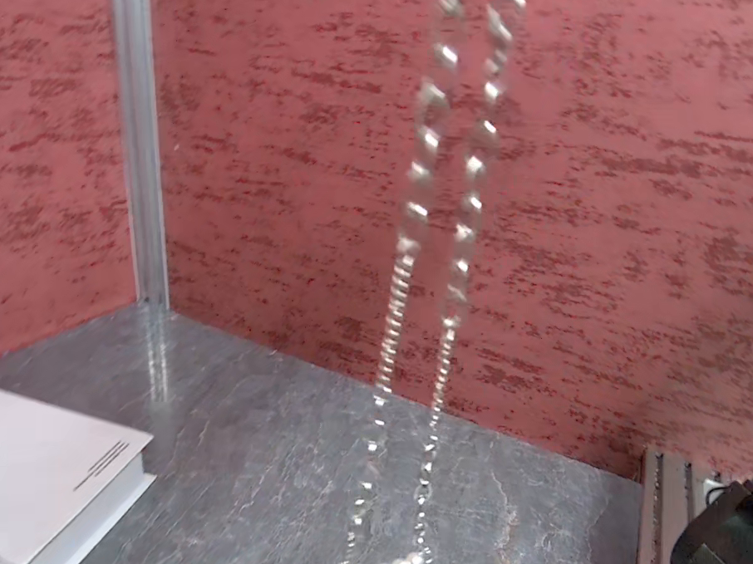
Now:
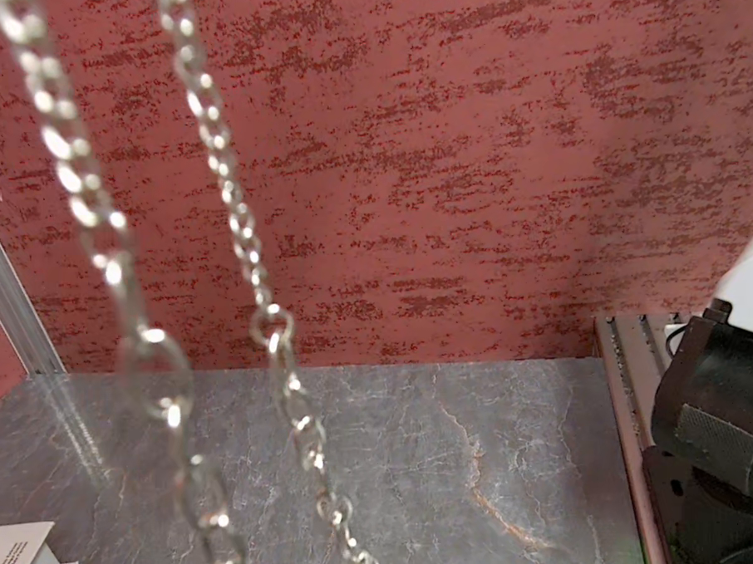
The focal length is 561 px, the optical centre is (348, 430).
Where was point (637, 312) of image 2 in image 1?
[685, 458]
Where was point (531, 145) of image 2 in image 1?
[642, 284]
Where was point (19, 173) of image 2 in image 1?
[200, 134]
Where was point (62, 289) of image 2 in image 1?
[195, 240]
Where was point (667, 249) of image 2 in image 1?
[729, 416]
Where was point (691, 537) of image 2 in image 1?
out of view
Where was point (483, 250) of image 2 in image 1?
[569, 353]
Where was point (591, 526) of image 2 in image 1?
out of view
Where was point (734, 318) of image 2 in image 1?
out of view
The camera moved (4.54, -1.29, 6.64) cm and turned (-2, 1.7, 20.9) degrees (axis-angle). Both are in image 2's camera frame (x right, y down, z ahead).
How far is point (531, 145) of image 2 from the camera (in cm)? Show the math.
Match in image 1: (642, 284)
Lens distortion: small, but non-square pixels can throw off triangulation
Depth by eye ≈ 51.9 cm
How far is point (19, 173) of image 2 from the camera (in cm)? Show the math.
Match in image 1: (200, 134)
Lens distortion: small, but non-square pixels can throw off triangulation
Depth by eye ≈ 65.8 cm
